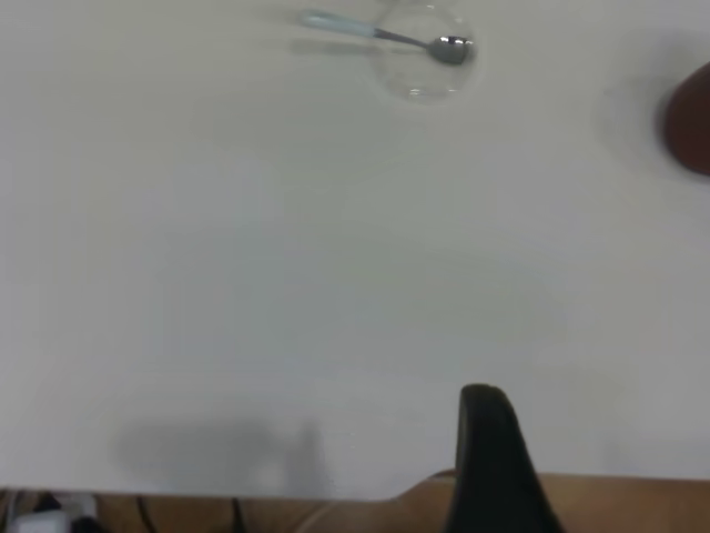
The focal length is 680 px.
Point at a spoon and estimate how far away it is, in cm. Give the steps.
Location: (452, 50)
Edges: (301, 21), (472, 53)
Size in pixels = √((472 − 301)² + (53 − 21)²) = 174 px
Real size ≈ 13.8 cm
Depth = focal length × real size / size in pixels = 680 × 13.8 / 174 = 53.9 cm
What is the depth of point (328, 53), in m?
0.531
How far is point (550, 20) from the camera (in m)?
0.564
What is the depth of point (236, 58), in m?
0.518
